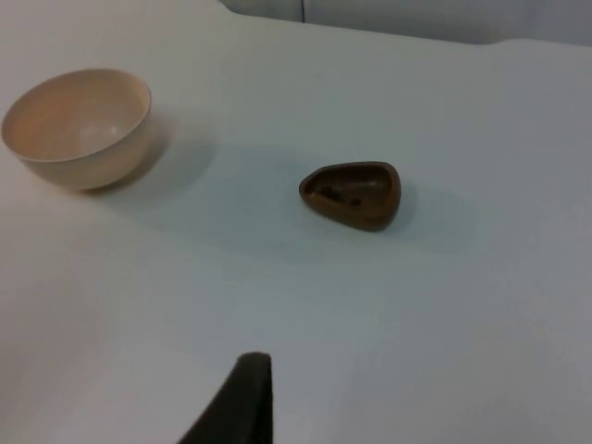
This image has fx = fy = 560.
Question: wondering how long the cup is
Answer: 9.1 cm.

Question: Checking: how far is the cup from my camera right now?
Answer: 53.3 cm.

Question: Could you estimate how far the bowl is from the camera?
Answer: 61.3 cm.

